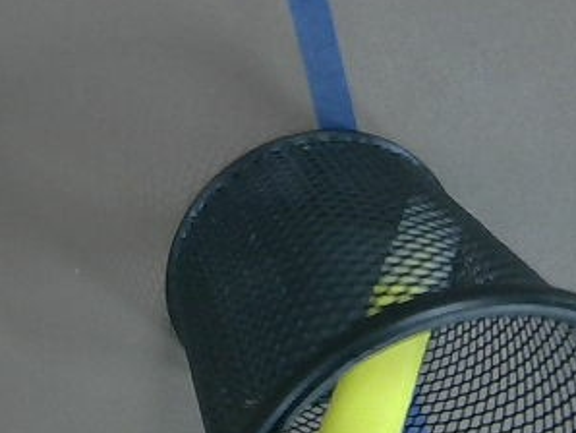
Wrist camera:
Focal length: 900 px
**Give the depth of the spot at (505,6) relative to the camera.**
Maybe 23.3 cm.

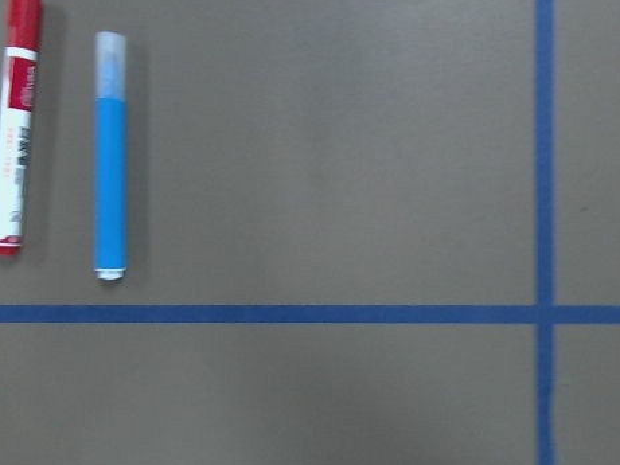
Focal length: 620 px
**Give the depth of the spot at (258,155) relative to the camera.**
Maybe 34.1 cm.

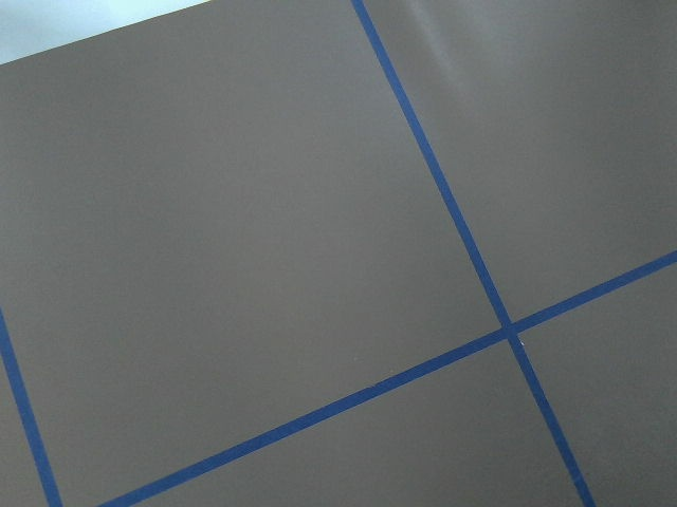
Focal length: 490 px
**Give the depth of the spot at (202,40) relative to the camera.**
Maybe 47.2 cm.

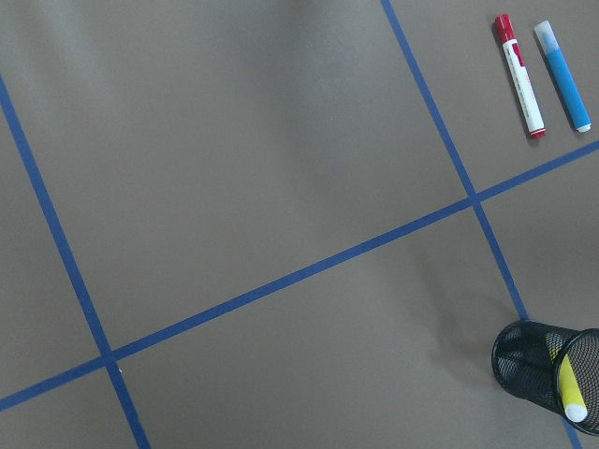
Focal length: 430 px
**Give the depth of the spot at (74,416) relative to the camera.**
Maybe 39.2 cm.

